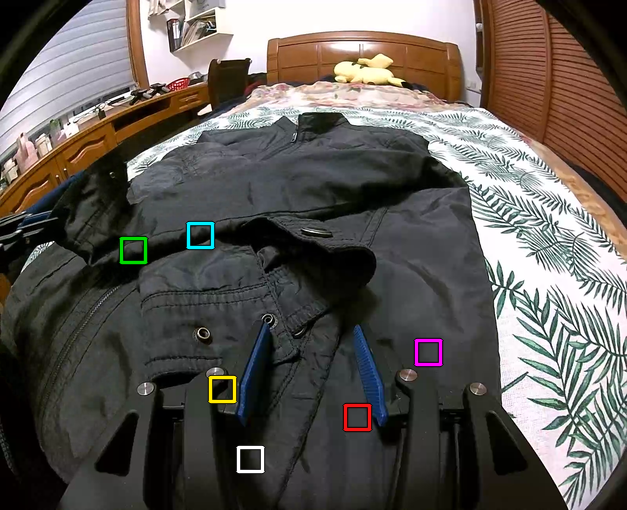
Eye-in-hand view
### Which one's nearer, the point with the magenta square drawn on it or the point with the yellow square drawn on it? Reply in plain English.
Of the point with the magenta square drawn on it and the point with the yellow square drawn on it, the lower depth value goes to the point with the yellow square drawn on it.

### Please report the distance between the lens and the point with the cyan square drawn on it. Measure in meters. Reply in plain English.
The distance from the camera to the point with the cyan square drawn on it is 0.168 m.

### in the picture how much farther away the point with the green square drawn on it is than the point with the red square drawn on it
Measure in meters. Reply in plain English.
Taking the point with the red square drawn on it as the reference, the point with the green square drawn on it is farther away by 0.071 m.

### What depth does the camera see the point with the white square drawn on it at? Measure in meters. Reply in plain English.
The point with the white square drawn on it sits 0.076 m from the camera.

